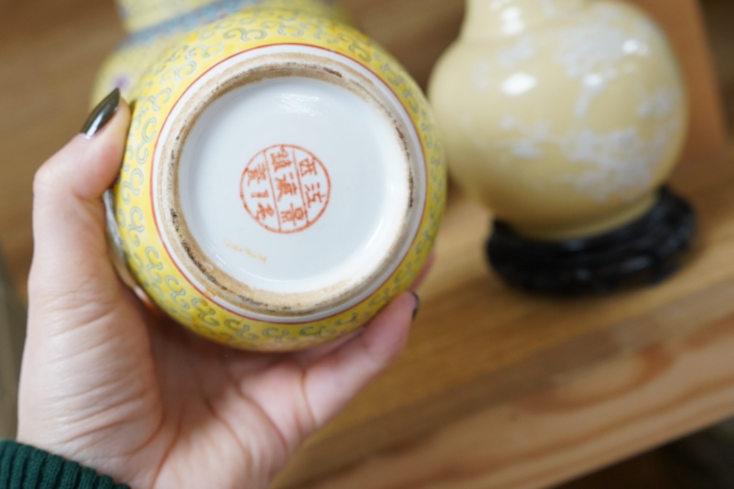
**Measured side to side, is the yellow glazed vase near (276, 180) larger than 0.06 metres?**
yes

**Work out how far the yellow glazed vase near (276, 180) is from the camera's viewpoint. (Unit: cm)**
31.5

